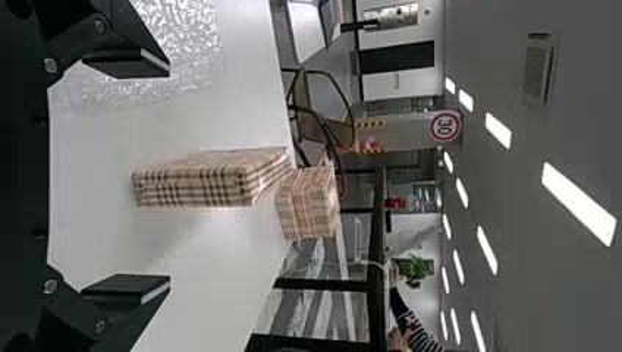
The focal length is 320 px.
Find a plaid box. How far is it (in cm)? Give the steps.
Location: (307, 198)
Edge pixels: (304, 169), (310, 237)
Apparent span = sqrt((310 - 304)**2 + (237 - 169)**2) = 68 px
True span ~ 13.1 cm
Depth = focal length * true span / apparent span = 320 * 13.1 / 68 = 61.6 cm
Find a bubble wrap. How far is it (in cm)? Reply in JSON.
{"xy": [179, 19], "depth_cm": 30.4}
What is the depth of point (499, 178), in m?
4.962
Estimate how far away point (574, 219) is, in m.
3.040
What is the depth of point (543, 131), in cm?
354.5
